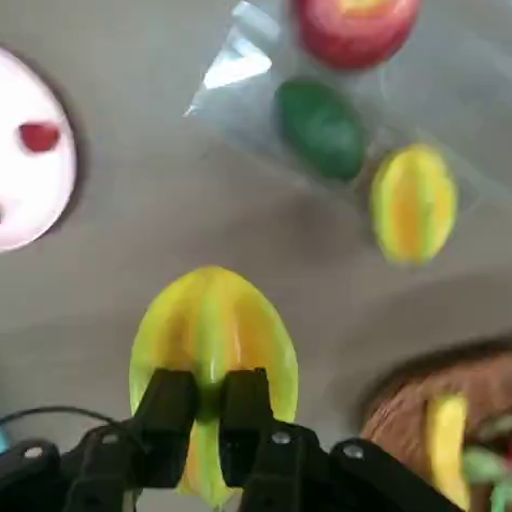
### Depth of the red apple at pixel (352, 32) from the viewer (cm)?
23.4 centimetres

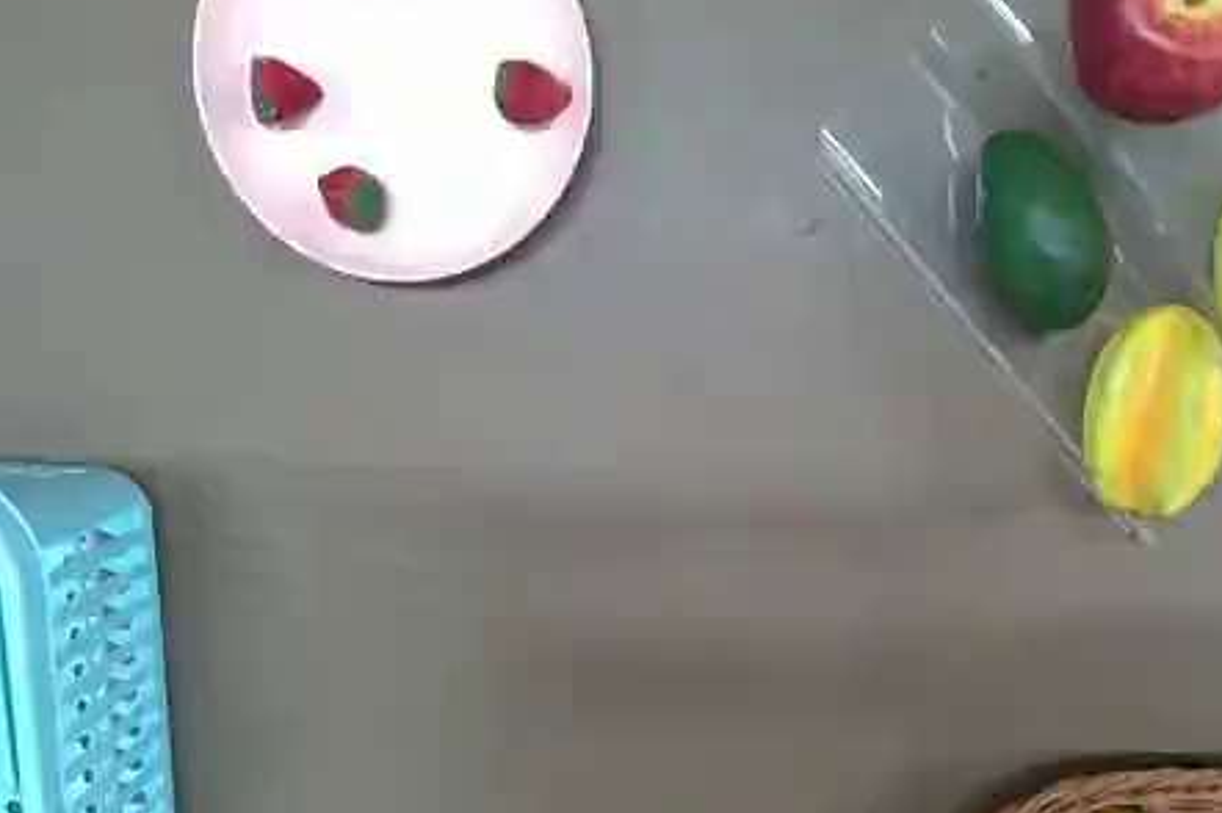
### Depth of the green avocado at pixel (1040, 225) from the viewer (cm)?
48.9 centimetres

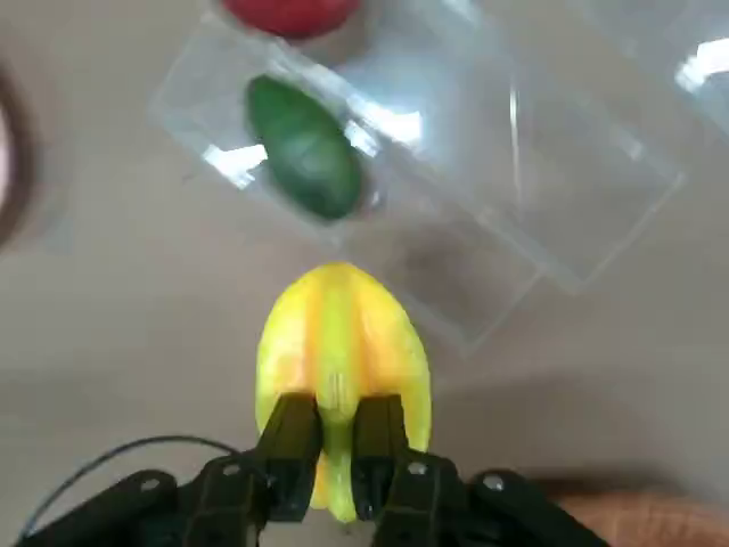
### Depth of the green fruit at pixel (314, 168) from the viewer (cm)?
24.7 centimetres

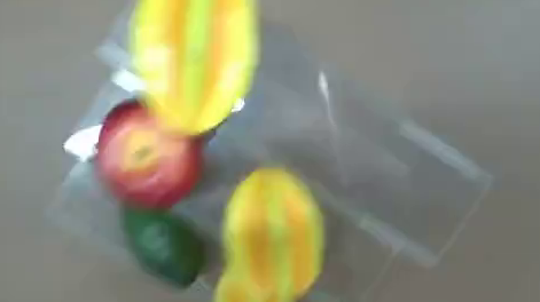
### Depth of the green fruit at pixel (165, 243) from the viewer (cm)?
38.0 centimetres

